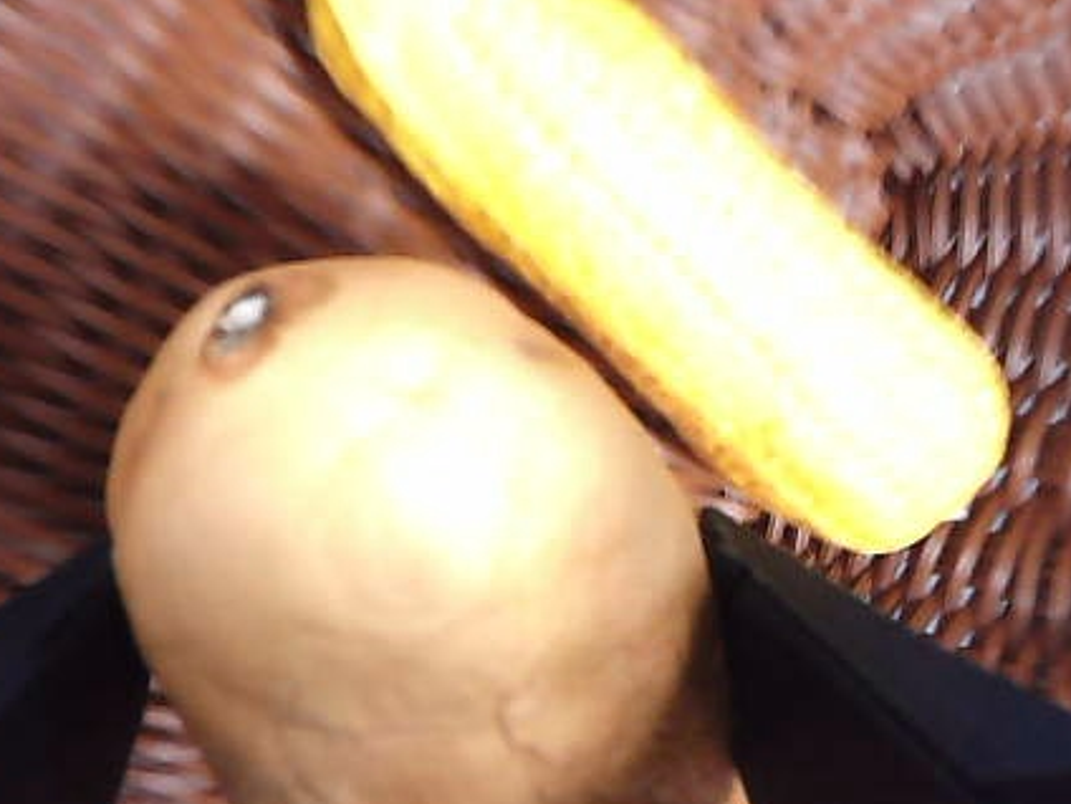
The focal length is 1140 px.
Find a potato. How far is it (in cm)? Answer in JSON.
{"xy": [412, 570], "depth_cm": 8.9}
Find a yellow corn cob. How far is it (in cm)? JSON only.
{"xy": [551, 115], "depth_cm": 16.1}
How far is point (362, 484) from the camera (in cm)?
9.0
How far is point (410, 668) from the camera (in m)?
0.090
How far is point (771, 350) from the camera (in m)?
0.165
